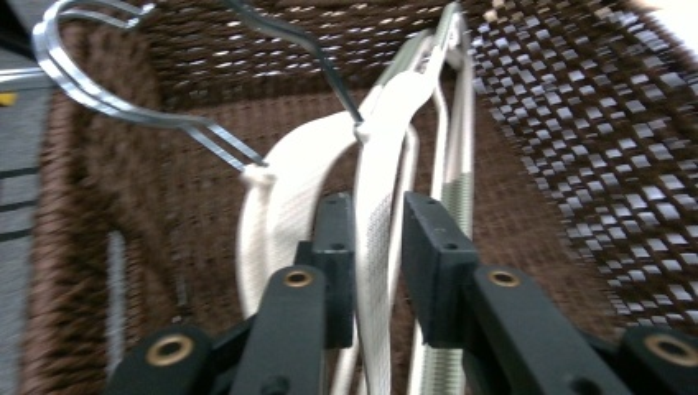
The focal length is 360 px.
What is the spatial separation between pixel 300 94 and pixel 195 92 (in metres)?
0.077

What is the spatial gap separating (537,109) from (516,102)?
2.1 cm

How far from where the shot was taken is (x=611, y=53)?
199 mm

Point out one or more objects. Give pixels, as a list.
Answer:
- thin pale bar (456, 198)

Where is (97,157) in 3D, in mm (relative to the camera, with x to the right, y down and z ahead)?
(-89, -14, 126)

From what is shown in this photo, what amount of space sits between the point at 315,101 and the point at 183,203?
12.2 cm

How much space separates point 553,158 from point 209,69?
0.821 feet

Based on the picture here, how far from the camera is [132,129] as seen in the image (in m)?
0.175

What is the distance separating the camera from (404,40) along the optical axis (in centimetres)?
28.1

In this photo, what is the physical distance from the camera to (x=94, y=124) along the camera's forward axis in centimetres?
13.1

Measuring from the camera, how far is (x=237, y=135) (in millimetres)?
249

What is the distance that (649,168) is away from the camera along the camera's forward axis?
191 millimetres

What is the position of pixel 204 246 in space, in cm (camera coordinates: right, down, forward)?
(-8.3, 2.9, 20.8)

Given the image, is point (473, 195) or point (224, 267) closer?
point (224, 267)

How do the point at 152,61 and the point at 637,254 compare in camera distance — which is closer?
the point at 637,254

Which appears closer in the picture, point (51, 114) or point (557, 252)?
point (51, 114)

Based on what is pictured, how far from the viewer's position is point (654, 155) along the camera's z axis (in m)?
0.188

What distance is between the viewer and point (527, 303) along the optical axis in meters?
0.063
